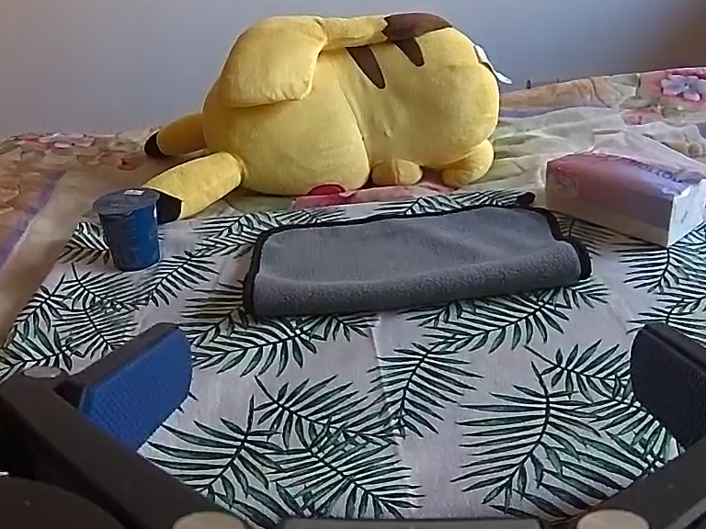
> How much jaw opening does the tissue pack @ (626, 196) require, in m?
0.079 meters
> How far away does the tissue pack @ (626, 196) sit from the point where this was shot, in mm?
660 millimeters
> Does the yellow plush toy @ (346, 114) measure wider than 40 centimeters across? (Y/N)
N
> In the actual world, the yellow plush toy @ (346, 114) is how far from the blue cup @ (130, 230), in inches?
12.9 inches
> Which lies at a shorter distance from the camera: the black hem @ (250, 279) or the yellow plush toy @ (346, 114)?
the black hem
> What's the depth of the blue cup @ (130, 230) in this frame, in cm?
62.2 centimeters
